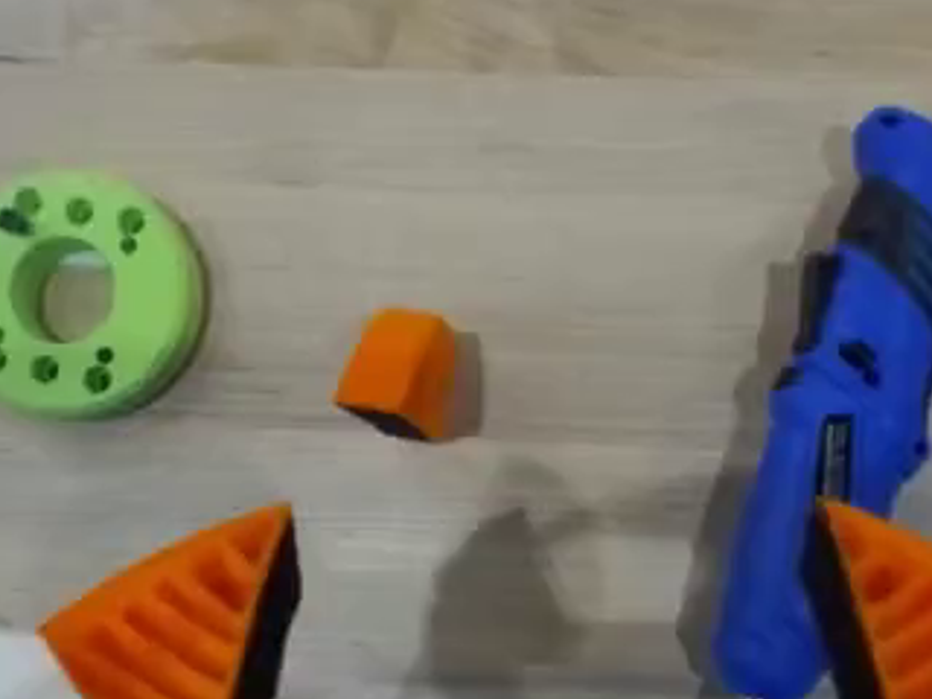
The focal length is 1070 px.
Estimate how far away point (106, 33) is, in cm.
40.3
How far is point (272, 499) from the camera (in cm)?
38.9
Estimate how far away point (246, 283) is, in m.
0.395
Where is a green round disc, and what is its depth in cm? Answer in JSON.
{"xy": [71, 292], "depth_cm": 39.4}
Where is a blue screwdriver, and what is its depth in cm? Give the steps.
Location: (869, 409)
Endpoints: (771, 392), (928, 435)
Size in pixels = √((928 − 771)² + (435 − 392)²) = 163 px
Real size ≈ 5.3 cm
Depth = focal length × real size ÷ size in pixels = 1070 × 5.3 ÷ 163 = 34.8 cm
